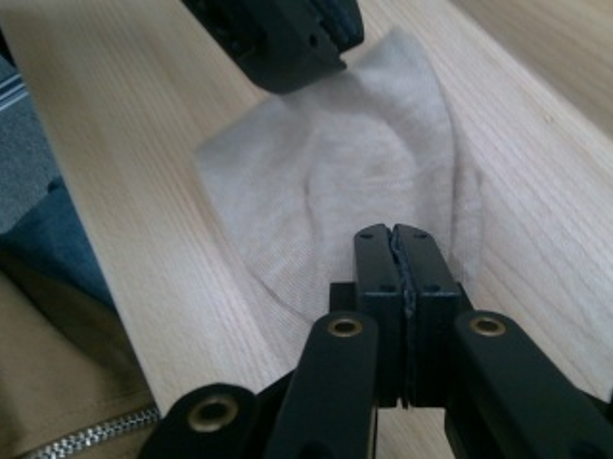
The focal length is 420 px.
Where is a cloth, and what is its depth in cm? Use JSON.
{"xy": [341, 157], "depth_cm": 14.8}
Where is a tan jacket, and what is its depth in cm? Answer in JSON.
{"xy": [45, 377], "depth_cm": 17.0}
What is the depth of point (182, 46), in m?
0.183
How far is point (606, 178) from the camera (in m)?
0.133
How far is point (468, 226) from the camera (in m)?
0.133
